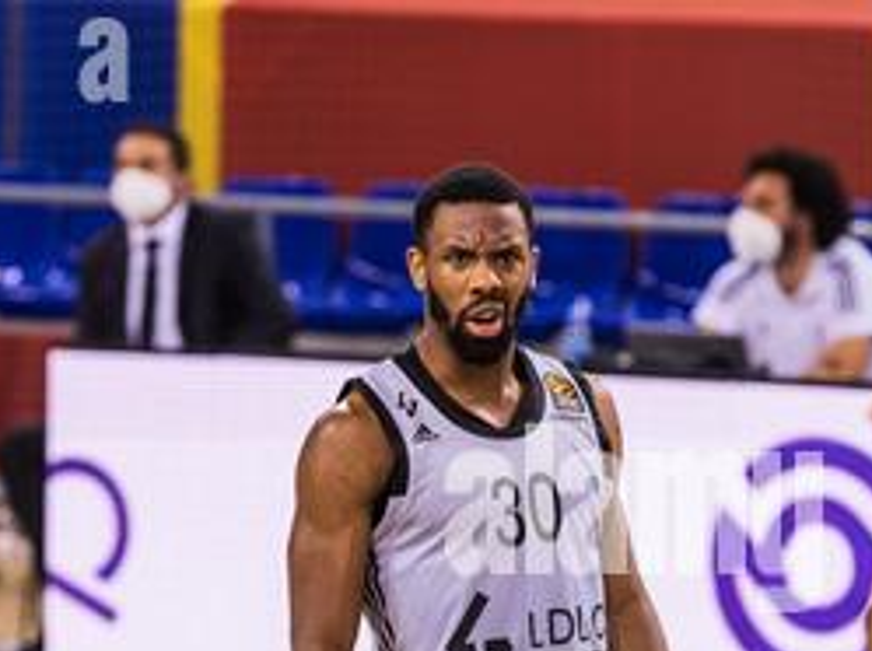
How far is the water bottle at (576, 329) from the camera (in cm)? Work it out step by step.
Opposite edges: (589, 297), (563, 359)
Real size: about 29.4 cm
Size in pixels = sqrt((589 - 563)^2 + (359 - 297)^2) = 67 px
Focal length: about 4160 px
Depth = focal length * real size / size in pixels = 4160 * 29.4 / 67 = 1825.4 cm
